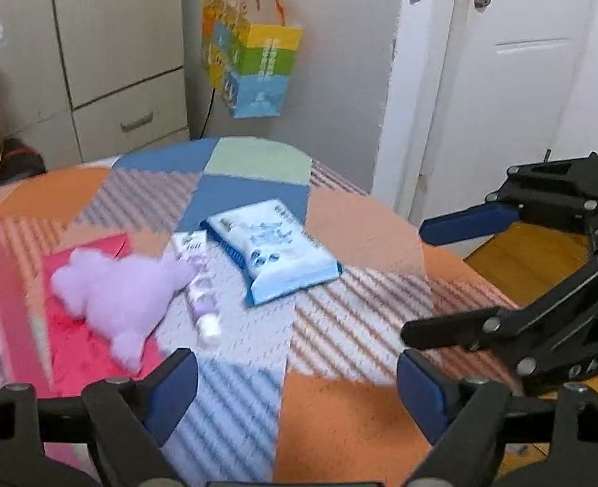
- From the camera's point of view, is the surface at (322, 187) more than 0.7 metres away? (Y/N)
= N
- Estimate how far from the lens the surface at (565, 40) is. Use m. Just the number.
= 1.059
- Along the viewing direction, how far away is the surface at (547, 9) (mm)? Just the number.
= 896
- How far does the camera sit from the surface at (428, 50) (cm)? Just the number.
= 73.7
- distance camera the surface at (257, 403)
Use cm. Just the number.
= 30.6
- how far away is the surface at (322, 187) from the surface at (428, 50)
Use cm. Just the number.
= 41.1
